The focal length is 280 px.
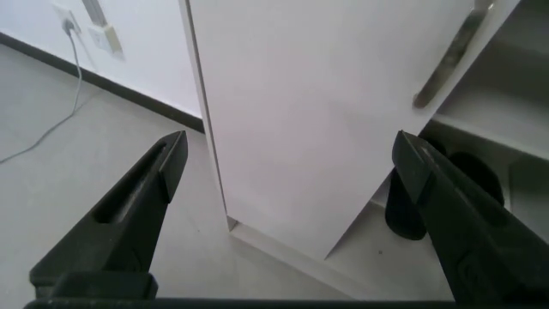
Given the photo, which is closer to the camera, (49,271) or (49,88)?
(49,271)

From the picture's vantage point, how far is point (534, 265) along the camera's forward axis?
0.067m

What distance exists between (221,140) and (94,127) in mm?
774

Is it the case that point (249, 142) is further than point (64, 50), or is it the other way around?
point (64, 50)

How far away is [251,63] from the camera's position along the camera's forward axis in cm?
28.8

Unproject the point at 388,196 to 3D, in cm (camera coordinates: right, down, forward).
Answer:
(19.4, 7.5, 47.8)

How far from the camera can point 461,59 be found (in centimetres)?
19.5

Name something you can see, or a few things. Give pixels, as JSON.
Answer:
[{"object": "handle", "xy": [450, 51]}]

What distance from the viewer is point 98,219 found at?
0.262ft

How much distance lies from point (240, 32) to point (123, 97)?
92.6cm

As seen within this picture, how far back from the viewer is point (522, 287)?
0.063m

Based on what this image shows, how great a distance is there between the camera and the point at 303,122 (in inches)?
12.45

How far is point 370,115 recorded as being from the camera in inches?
10.65

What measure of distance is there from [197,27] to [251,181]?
262mm

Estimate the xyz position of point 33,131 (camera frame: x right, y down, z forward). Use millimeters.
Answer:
(-824, -72, 955)

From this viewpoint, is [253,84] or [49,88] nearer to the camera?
[253,84]

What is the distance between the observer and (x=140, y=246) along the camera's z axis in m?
0.086

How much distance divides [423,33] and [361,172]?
0.170 metres
